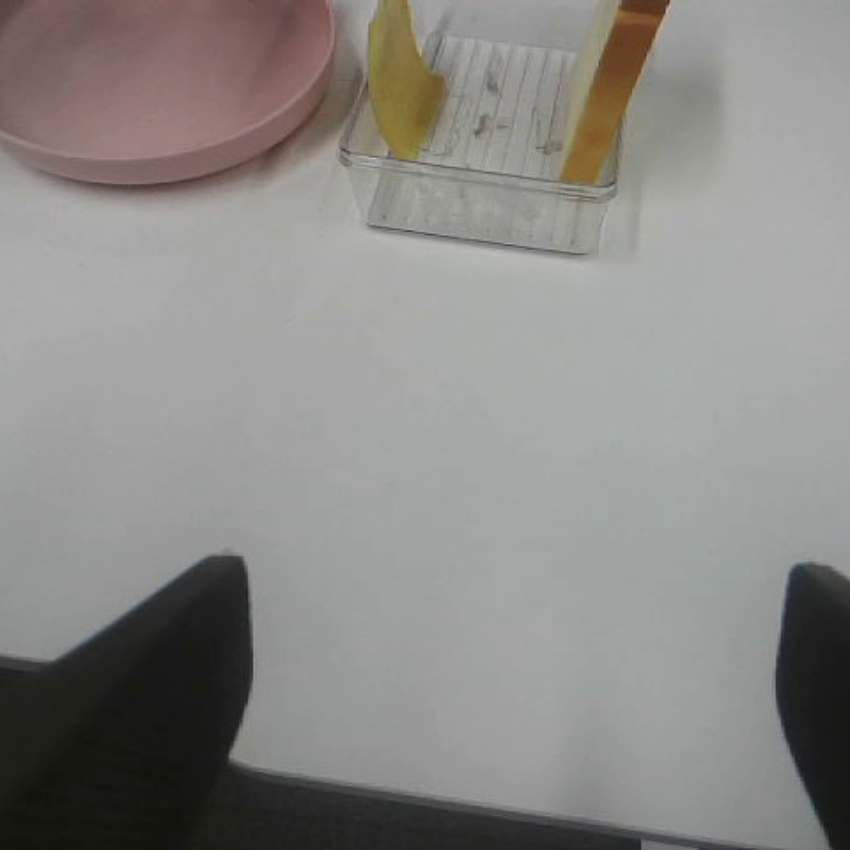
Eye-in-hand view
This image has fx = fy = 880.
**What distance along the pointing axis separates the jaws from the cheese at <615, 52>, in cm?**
That'd be 32.7 centimetres.

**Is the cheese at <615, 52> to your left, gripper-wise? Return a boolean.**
false

